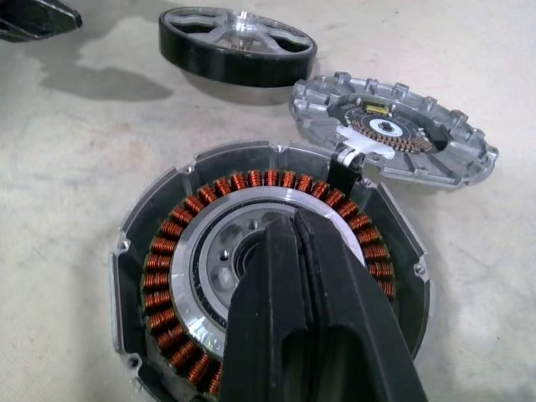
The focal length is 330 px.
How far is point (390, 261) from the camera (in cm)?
10.8
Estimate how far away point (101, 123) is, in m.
0.176
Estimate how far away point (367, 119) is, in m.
0.162
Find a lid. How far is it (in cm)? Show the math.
Position in the image: (421, 141)
Edge pixels: (289, 101), (496, 158)
Apparent size = sqrt((496 - 289)^2 + (158 - 101)^2) = 215 px
Real size: about 9.9 cm
Depth = focal length * real size / apparent size = 330 * 9.9 / 215 = 15.2 cm
